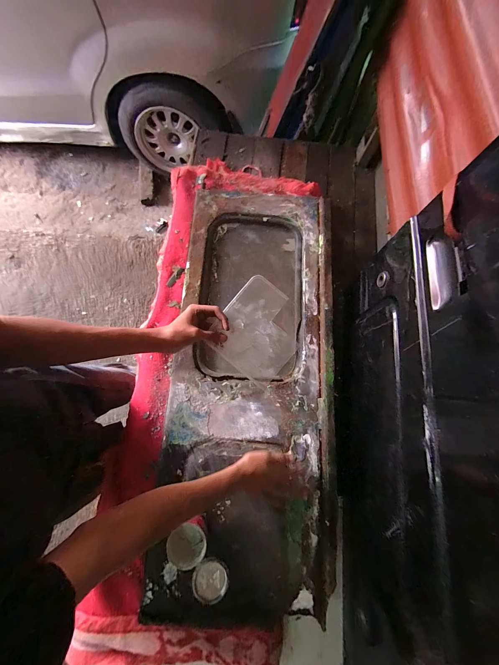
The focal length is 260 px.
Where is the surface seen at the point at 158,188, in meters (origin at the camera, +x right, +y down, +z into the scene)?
(-0.586, -0.927, 1.651)

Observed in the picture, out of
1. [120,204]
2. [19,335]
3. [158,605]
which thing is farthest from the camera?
[120,204]

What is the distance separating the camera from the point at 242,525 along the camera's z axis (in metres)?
0.54

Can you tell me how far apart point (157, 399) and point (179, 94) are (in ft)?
4.78

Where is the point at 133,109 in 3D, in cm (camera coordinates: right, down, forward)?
(-59.1, -113.9, 131.1)

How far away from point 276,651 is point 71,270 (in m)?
1.67

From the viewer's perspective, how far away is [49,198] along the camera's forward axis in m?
1.61

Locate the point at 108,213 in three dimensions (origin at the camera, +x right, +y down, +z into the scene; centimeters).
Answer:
(-89.9, -75.8, 163.9)

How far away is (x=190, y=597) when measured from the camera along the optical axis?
0.50 m

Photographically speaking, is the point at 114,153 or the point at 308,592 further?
the point at 114,153

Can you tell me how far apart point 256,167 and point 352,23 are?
403mm

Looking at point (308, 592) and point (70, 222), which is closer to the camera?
point (308, 592)

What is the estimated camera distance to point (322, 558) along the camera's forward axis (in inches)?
20.44

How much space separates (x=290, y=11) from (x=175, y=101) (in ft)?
1.97

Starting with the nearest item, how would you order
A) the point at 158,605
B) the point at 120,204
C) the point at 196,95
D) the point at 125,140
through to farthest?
the point at 158,605 < the point at 196,95 < the point at 125,140 < the point at 120,204

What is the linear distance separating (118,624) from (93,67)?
1.94m

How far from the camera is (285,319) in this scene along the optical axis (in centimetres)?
66.6

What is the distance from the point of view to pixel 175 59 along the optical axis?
1.12m

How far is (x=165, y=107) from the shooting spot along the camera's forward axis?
4.256 feet

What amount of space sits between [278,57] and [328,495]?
5.592ft

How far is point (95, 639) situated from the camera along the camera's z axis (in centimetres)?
51.3

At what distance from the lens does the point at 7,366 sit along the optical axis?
0.38 m
